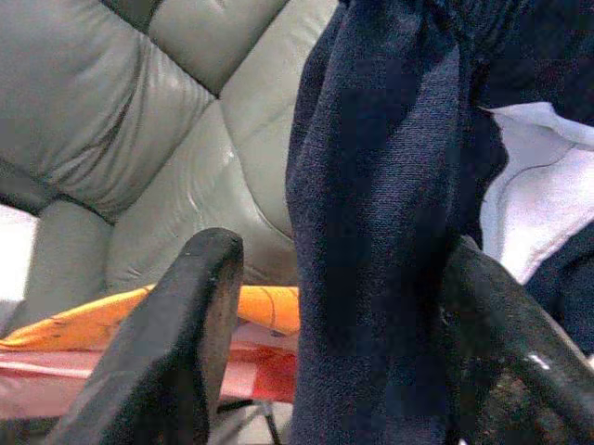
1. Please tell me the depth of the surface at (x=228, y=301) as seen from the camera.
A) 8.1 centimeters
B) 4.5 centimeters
A) 8.1 centimeters
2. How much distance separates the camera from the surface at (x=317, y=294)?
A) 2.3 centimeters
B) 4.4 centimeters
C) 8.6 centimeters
C) 8.6 centimeters
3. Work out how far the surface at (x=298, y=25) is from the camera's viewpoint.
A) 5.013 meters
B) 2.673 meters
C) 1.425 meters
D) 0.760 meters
D) 0.760 meters
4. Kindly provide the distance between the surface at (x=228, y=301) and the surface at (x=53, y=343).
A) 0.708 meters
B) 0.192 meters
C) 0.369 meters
C) 0.369 meters
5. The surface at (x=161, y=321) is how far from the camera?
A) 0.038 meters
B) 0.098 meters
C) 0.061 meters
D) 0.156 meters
C) 0.061 meters
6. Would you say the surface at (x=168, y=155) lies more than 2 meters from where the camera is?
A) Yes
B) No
B) No
